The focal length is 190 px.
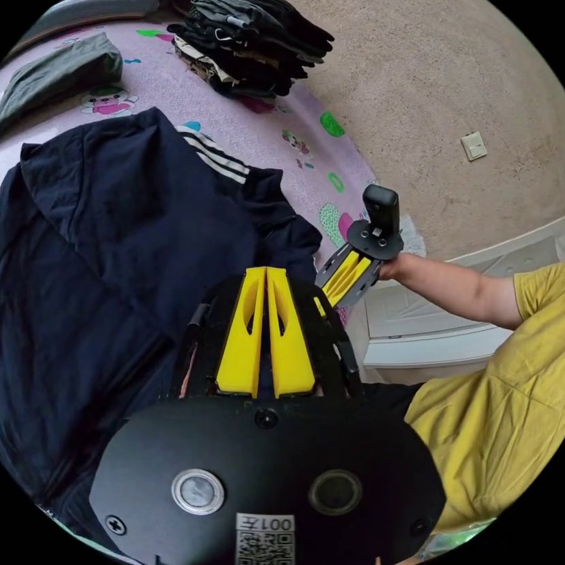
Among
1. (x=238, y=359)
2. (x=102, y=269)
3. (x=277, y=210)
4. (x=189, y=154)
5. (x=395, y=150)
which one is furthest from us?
(x=395, y=150)

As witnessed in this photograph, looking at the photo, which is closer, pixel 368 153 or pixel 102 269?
pixel 102 269

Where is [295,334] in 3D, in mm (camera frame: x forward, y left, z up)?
(81, -6, -22)

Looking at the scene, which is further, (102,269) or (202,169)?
(202,169)

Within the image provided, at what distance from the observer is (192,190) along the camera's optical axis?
0.725ft

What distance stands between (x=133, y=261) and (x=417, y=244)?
112.0cm

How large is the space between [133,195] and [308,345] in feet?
0.782

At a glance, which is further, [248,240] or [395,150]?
[395,150]

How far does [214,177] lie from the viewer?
0.779ft

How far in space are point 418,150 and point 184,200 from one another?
89.7cm

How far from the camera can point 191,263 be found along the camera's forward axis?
0.669 feet

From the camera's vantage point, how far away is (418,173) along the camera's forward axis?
0.639m

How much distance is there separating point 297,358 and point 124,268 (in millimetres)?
189

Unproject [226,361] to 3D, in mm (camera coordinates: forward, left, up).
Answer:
(69, 21, -30)

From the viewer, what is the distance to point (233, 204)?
251mm

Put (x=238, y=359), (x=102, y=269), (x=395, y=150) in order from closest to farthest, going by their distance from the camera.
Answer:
1. (x=238, y=359)
2. (x=102, y=269)
3. (x=395, y=150)

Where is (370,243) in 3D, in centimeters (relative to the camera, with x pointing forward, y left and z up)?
(24.2, -11.9, 5.2)

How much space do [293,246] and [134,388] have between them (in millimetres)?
293

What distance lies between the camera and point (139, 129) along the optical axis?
0.579ft

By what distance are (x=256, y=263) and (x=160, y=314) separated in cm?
13.4

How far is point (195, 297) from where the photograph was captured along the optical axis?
195 mm

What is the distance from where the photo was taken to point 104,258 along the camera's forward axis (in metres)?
0.141
